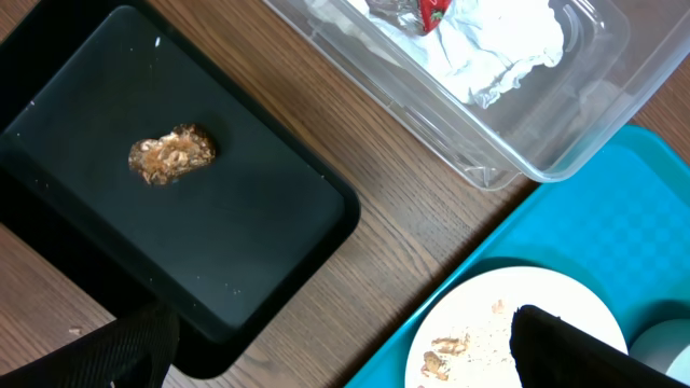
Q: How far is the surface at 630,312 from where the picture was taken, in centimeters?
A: roughly 31.4 centimeters
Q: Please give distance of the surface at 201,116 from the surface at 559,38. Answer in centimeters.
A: roughly 30.4 centimeters
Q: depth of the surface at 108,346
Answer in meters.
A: roughly 0.069 meters
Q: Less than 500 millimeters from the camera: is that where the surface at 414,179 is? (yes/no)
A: yes
